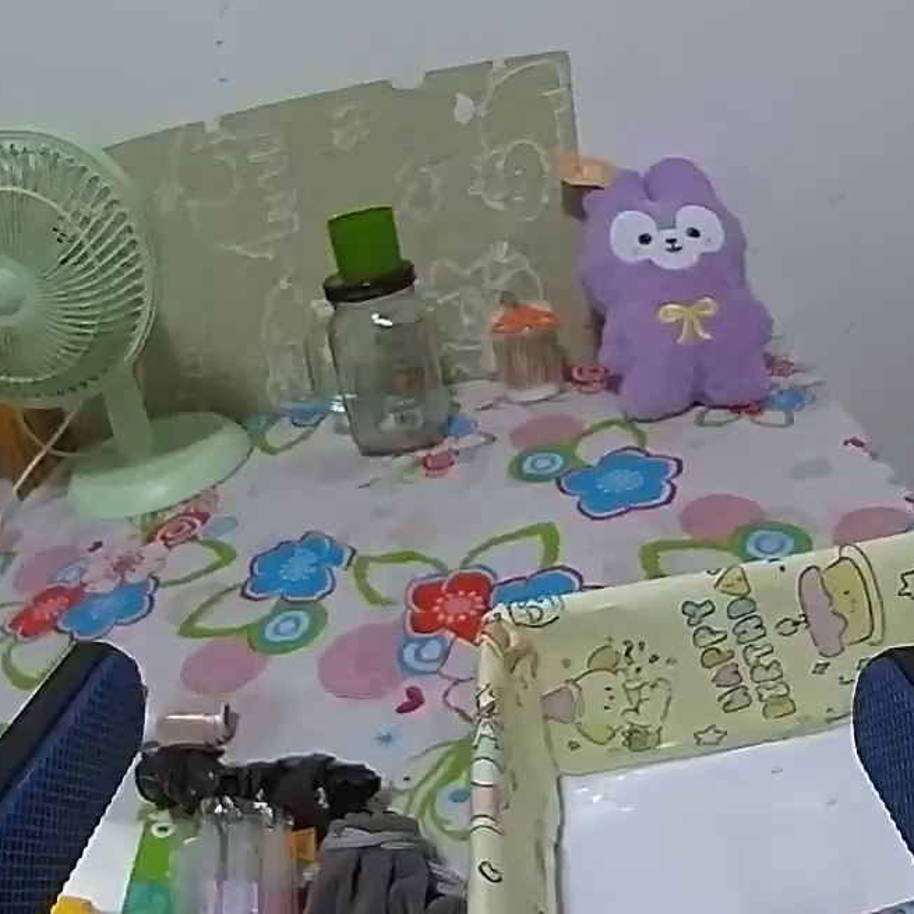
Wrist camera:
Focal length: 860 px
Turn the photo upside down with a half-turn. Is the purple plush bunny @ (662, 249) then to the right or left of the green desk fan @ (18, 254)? left
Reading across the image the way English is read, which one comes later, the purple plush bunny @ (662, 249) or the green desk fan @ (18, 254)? the purple plush bunny
